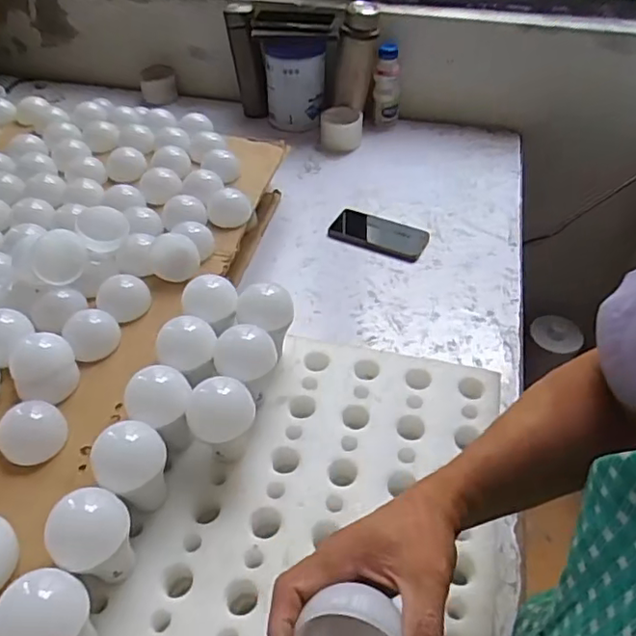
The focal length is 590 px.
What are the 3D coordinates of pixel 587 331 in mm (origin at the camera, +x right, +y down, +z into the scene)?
(692, 35, 1529)

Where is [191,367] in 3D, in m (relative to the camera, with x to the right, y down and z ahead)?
(-0.138, 0.054, 0.641)

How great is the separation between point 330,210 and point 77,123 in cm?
49.7

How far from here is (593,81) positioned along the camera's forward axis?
123.3 cm

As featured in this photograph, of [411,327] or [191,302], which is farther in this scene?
[411,327]

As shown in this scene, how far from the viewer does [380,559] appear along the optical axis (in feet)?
1.142

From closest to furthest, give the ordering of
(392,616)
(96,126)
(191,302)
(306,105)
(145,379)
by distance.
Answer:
(392,616) → (145,379) → (191,302) → (96,126) → (306,105)

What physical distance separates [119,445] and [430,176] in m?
0.837

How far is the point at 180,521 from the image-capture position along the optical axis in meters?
0.579

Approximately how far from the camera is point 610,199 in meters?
1.250

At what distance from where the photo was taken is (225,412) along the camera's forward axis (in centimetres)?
56.9

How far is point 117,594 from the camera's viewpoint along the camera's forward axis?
0.534 metres

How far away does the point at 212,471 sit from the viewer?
2.012 feet

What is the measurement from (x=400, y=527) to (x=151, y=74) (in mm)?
1327

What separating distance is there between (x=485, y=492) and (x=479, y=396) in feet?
0.947

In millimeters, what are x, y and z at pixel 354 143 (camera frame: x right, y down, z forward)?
(77, -376, 1255)

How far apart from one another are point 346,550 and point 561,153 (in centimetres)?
119.2

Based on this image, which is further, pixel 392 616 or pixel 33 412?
pixel 33 412

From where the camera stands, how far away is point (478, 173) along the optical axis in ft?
3.842

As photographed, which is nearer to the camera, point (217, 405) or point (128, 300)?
point (217, 405)

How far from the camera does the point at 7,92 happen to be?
1.392 m

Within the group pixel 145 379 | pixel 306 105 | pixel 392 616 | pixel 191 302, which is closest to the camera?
pixel 392 616

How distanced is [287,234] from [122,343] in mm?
413
